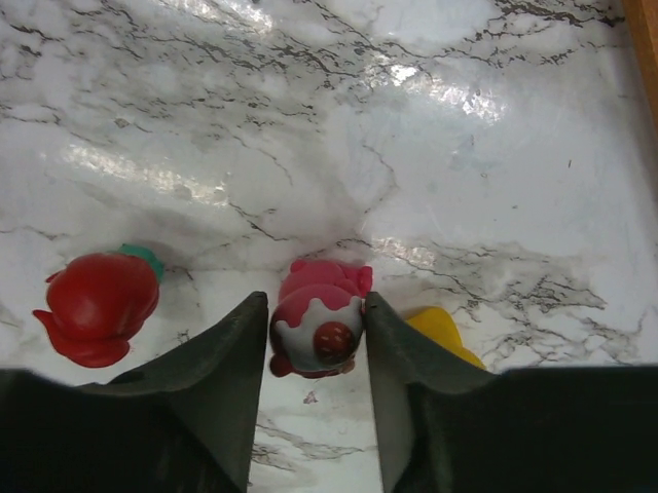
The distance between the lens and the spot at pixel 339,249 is 18.0 centimeters.
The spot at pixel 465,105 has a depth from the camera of 15.9 centimeters.
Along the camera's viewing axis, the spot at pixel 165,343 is 19.4 centimeters out.
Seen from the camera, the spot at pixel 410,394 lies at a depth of 7.0 centimeters.
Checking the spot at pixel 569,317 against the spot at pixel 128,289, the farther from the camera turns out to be the spot at pixel 569,317.
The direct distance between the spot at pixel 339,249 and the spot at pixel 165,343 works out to 9.7 centimeters.
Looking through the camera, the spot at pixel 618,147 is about 16.8 centimeters away.
